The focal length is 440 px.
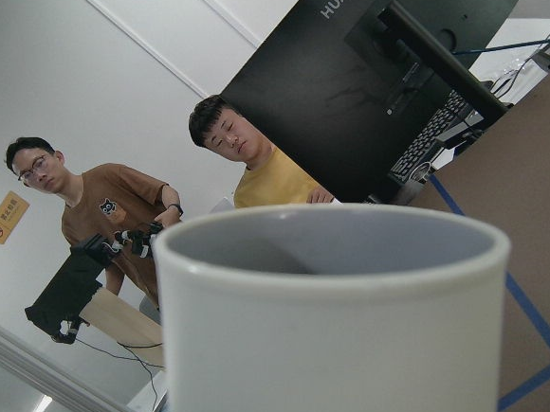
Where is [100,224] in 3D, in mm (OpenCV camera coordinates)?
(-794, 86, 2024)

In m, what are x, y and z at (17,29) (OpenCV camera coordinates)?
(-1.429, -0.980, 2.436)

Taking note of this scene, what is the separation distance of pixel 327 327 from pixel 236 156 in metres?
1.541

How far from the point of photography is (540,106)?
57.6 cm

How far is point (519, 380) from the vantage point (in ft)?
1.154

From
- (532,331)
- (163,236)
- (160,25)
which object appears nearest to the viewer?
(163,236)

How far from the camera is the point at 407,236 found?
5.46 inches

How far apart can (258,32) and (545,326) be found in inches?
92.26

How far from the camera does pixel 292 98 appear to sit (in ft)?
2.402

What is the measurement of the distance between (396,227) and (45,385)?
3.197ft

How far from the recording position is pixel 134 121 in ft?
8.698

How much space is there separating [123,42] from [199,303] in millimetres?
2686

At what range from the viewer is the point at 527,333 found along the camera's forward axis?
37.3cm

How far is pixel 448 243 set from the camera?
0.131m

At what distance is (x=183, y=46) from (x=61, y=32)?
678 millimetres

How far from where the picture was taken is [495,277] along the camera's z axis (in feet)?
0.323

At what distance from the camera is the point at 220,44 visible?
2.457 meters

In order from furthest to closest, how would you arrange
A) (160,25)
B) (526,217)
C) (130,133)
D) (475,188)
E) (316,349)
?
1. (130,133)
2. (160,25)
3. (475,188)
4. (526,217)
5. (316,349)

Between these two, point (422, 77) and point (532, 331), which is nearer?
point (532, 331)

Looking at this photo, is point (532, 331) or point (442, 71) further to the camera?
point (442, 71)

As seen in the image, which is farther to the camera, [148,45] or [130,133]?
[130,133]

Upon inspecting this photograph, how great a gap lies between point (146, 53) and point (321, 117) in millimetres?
2046

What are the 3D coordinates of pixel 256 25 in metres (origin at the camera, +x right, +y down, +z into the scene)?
(-0.102, -1.004, 2.412)
